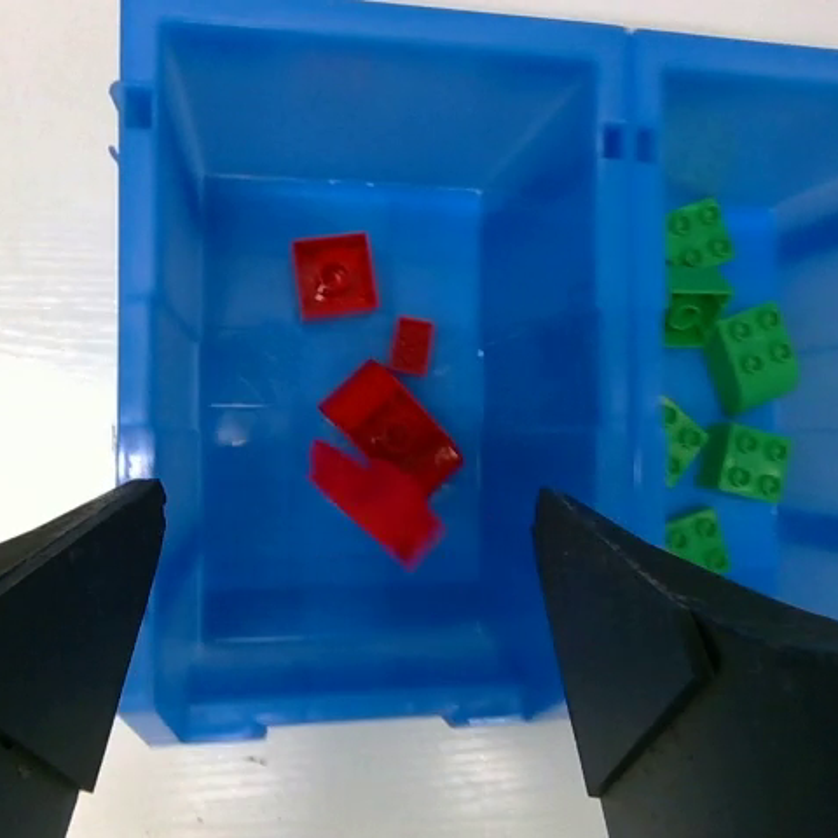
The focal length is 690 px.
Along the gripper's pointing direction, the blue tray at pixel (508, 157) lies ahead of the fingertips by 17.6 centimetres.
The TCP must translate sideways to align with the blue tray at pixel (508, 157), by 6.0 centimetres right.
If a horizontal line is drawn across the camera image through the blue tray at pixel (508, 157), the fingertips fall below it.
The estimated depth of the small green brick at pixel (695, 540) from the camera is 31.9 centimetres.
